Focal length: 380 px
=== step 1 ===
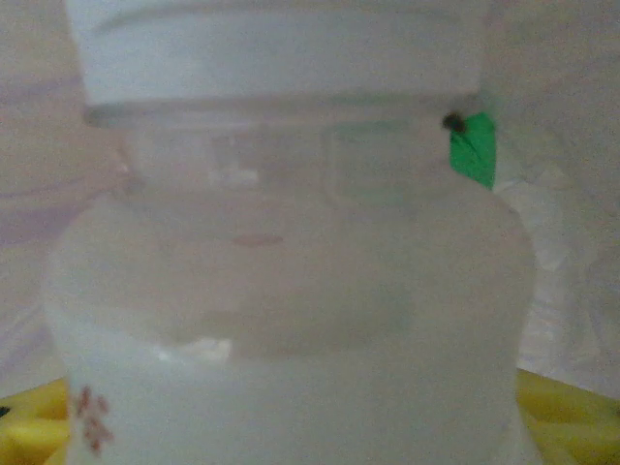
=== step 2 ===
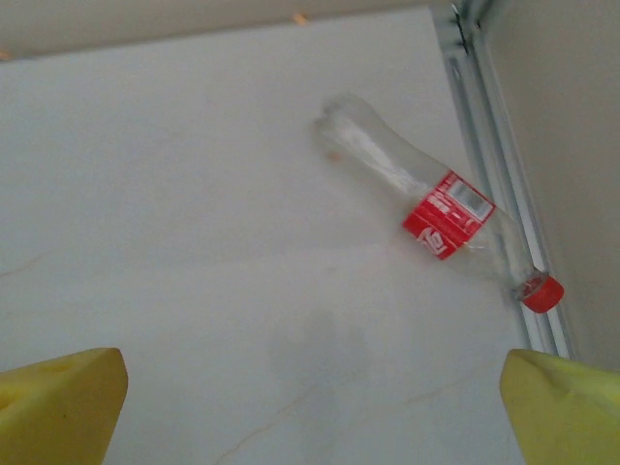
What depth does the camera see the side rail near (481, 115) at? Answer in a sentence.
Seen from the camera, the side rail near (481, 115) lies at a depth of 387 mm.
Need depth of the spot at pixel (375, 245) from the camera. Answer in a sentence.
From where the picture was taken, the spot at pixel (375, 245) is about 341 mm away.
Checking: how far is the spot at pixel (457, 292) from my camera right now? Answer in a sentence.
The image puts the spot at pixel (457, 292) at a depth of 329 mm.
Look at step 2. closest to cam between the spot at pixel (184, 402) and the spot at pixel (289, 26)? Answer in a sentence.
Weighing the spot at pixel (184, 402) against the spot at pixel (289, 26) for camera distance, the nearer is the spot at pixel (184, 402).
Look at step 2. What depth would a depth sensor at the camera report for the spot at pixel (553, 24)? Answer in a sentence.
In camera coordinates, the spot at pixel (553, 24) has a depth of 327 mm.
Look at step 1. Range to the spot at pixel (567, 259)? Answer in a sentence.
The camera is separated from the spot at pixel (567, 259) by 166 mm.
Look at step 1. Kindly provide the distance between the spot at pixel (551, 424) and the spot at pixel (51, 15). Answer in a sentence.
As the crow flies, the spot at pixel (551, 424) to the spot at pixel (51, 15) is 257 mm.
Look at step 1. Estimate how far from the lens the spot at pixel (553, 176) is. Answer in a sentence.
As far as I can tell, the spot at pixel (553, 176) is 161 mm from the camera.
